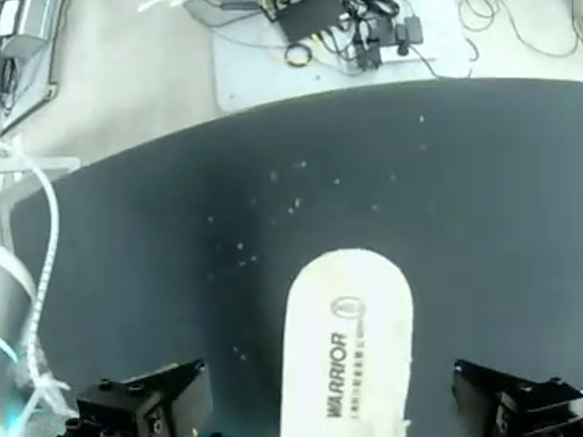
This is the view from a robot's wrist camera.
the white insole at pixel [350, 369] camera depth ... 0.160 meters
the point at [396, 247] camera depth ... 0.312 meters
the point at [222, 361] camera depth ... 0.372 meters
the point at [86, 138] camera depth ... 1.259 meters
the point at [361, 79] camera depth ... 0.908 meters
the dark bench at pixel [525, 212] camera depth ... 0.277 meters
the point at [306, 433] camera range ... 0.162 meters
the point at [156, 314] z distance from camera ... 0.387 meters
